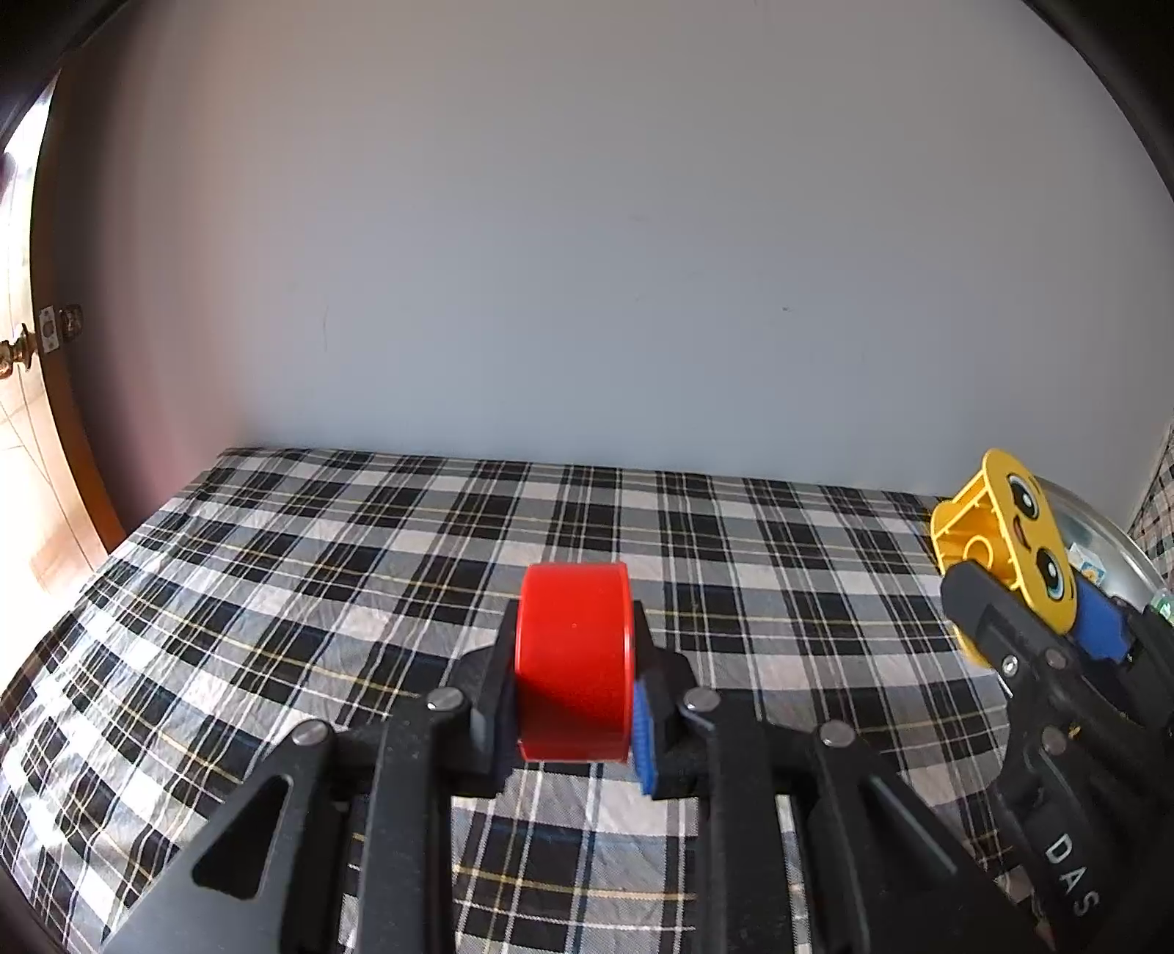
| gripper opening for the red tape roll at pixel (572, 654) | 2.6 cm |
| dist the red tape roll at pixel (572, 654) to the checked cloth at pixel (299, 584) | 20.0 cm |
